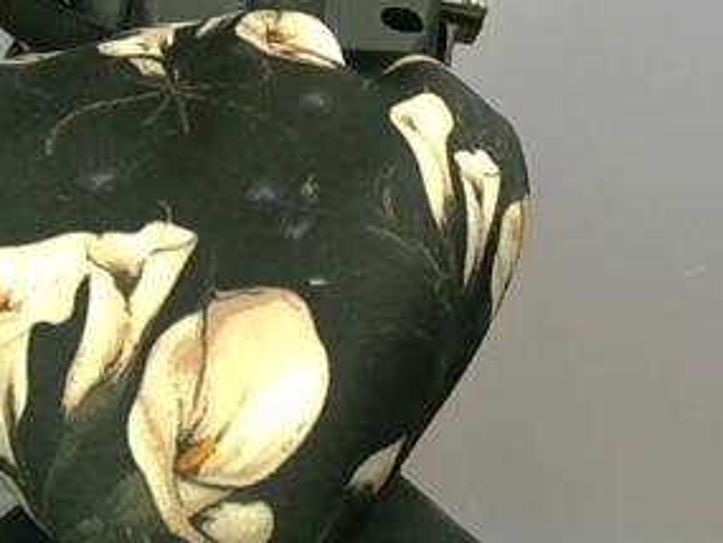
- depth from camera for point x=480, y=506
- 29.9 in from the camera.
- Roughly how far is point x=242, y=138 from point x=419, y=110 in the actual scene?
- 0.7 in or so.
- Give me the range from the camera to point x=62, y=371.
- Approximately 3.0 in.
- what depth is point x=57, y=82 at
- It's roughly 3.9 in from the lens.
- What's the length of the vector from point x=62, y=371 to point x=399, y=435?
- Around 1.1 in.
- Point x=559, y=300 nearer to the lens than point x=399, y=435?
- no
- Measure how far point x=480, y=506 and point x=559, y=300 are from each other.
- Just about 6.9 in.
